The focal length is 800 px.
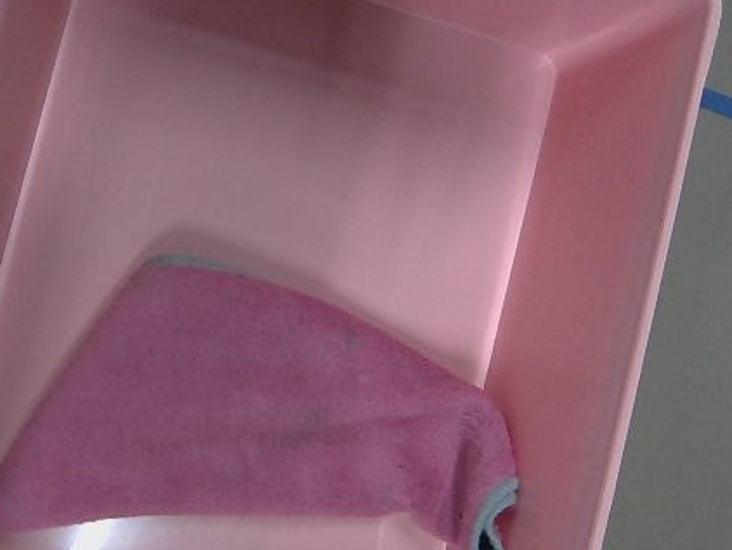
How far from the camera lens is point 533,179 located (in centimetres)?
38.6

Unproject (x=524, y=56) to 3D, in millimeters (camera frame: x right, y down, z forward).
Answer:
(75, -104, 382)

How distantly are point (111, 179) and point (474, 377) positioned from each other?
18.8 centimetres

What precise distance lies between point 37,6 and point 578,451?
0.26m

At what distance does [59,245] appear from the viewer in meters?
0.34

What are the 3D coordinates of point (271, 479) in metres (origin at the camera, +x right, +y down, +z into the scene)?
(-0.041, 0.088, 0.346)

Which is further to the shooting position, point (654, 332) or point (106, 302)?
point (654, 332)

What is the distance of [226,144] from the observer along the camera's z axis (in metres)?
0.35

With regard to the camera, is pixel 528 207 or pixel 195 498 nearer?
pixel 195 498

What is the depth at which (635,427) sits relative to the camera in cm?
40.6

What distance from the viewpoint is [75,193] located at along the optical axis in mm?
335

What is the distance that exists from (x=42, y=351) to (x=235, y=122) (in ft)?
0.42

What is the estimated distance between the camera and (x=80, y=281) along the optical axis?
0.34m

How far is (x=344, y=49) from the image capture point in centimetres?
36.0

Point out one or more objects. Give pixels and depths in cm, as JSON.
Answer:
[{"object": "pink bin", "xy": [602, 264], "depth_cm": 31.9}, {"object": "pink cloth", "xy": [250, 429], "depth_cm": 34.0}]

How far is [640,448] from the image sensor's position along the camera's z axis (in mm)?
407

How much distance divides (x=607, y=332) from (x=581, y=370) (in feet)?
0.06

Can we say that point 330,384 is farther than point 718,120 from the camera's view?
No
